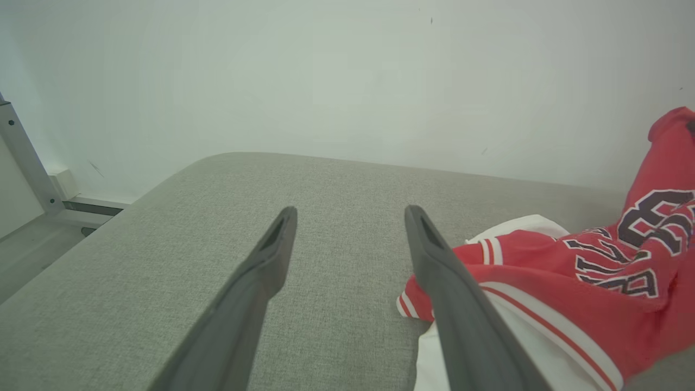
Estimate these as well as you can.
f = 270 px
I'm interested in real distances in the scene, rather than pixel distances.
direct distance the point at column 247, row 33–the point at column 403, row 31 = 32 centimeters
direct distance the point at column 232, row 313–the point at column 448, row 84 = 62 centimeters
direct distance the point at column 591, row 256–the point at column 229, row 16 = 70 centimeters
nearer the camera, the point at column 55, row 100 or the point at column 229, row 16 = the point at column 229, row 16
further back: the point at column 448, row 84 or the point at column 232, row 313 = the point at column 448, row 84
